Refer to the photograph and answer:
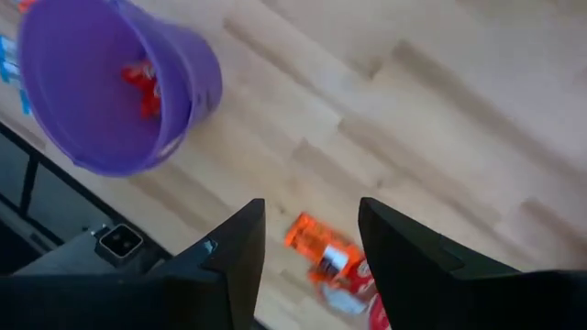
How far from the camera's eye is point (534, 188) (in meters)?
0.27

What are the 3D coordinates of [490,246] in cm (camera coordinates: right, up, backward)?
(20.1, -8.4, -30.0)

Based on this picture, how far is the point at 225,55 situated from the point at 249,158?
115 mm

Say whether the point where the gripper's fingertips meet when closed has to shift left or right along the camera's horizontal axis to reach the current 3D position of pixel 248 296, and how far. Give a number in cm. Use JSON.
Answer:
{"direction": "left", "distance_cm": 2.2}

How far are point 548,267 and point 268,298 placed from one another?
1.068 ft

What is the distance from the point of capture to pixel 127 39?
11.86 inches

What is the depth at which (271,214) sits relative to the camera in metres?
0.37

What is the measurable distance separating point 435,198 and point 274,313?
27.7 centimetres

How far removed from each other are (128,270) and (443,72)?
0.46 meters

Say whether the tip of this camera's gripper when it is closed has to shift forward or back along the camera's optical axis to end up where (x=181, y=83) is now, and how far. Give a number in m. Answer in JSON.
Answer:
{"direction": "forward", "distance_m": 0.122}

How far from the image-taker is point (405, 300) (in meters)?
0.08

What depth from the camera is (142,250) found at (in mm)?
430

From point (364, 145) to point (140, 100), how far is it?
9.93 inches

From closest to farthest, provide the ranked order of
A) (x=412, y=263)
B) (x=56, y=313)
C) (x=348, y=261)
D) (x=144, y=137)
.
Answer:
(x=56, y=313)
(x=412, y=263)
(x=144, y=137)
(x=348, y=261)

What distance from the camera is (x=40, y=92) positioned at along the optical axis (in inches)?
10.21

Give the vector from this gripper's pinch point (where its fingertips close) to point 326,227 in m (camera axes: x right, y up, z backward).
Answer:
(0.030, -0.056, -0.239)

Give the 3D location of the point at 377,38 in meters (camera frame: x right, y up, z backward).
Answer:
(0.076, 0.112, -0.265)

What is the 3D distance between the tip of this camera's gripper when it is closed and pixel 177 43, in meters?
0.20

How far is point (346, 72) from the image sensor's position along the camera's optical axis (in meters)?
0.28

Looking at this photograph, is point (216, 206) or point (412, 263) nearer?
point (412, 263)

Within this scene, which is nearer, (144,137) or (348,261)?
(144,137)

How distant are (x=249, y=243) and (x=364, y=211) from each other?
0.04 meters

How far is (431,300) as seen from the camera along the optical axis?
0.07 m

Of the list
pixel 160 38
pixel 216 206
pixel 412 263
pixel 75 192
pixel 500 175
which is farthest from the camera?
pixel 75 192

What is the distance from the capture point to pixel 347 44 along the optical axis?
274 mm

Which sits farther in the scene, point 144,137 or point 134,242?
point 134,242

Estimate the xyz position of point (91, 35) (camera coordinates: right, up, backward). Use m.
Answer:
(-0.183, 0.117, -0.269)
